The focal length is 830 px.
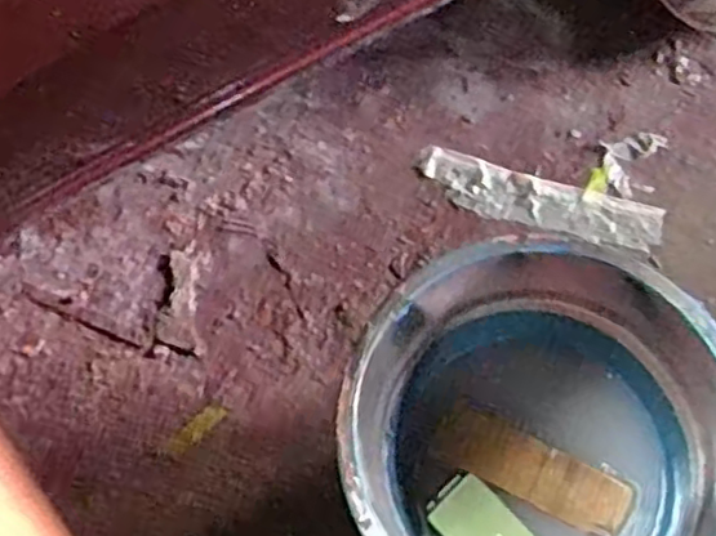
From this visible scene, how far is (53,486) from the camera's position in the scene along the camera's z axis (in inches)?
30.77

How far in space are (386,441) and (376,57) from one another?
45.4 centimetres

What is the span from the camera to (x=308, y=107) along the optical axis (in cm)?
89.6

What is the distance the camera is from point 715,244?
0.787 meters

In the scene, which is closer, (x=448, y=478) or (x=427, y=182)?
(x=448, y=478)

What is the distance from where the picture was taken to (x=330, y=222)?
0.855 meters

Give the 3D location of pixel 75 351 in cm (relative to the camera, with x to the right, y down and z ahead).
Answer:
(-27.0, 8.0, 82.7)

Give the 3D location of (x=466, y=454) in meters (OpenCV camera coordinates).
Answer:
(0.085, 0.145, 0.646)

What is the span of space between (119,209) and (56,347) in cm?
15.2

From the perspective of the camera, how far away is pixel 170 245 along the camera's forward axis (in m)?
0.860

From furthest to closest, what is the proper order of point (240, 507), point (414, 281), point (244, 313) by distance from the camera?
point (244, 313)
point (240, 507)
point (414, 281)

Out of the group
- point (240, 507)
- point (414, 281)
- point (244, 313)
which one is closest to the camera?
point (414, 281)

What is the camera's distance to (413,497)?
2.078ft

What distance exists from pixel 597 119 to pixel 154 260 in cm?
48.1

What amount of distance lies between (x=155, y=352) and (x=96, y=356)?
0.186 ft

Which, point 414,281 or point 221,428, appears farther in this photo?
point 221,428

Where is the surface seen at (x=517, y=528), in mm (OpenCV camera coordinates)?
(117, 190, 603)

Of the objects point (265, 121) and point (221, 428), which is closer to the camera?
point (221, 428)

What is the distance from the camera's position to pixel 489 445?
650 millimetres

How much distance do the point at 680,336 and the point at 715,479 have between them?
0.310ft

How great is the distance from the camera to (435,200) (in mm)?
856

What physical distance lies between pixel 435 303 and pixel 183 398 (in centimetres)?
30.7

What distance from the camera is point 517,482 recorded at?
64.6 centimetres
